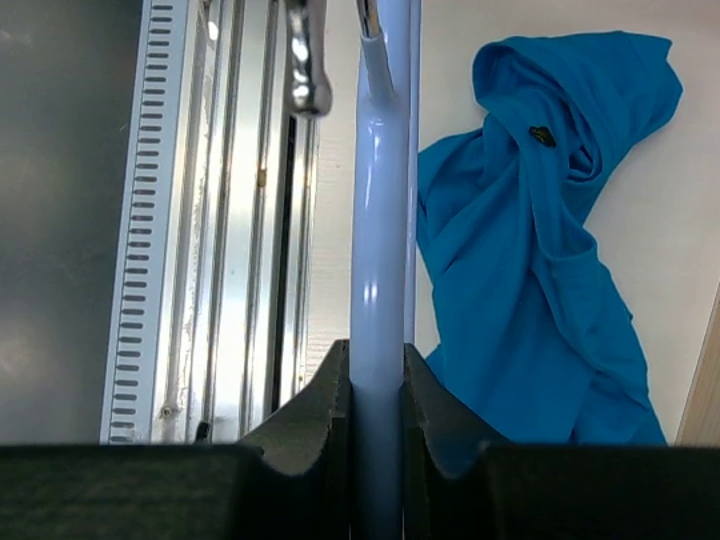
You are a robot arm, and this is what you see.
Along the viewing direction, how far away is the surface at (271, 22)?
45.5 centimeters
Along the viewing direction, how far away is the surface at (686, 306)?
40.0 centimeters
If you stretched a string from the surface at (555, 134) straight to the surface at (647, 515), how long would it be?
37.3 centimeters
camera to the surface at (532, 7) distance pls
44.2 centimeters
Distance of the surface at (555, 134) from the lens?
36.5 centimeters
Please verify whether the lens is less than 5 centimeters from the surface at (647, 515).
Yes
